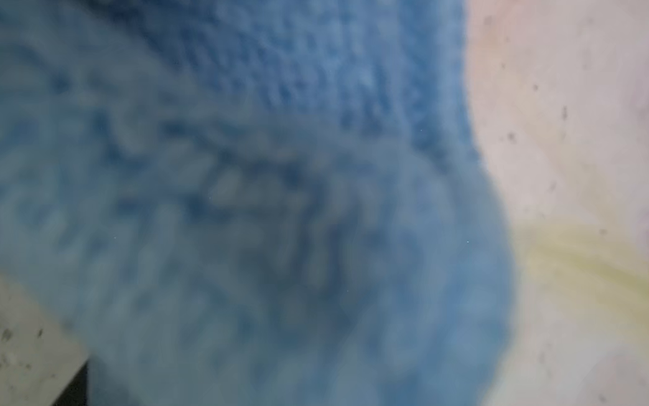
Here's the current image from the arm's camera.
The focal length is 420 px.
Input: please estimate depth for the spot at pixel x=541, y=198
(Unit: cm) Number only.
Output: 12.6
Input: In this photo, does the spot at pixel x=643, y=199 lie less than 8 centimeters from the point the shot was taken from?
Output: no
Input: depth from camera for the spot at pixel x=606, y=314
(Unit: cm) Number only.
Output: 13.2
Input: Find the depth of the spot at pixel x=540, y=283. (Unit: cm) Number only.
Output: 12.8
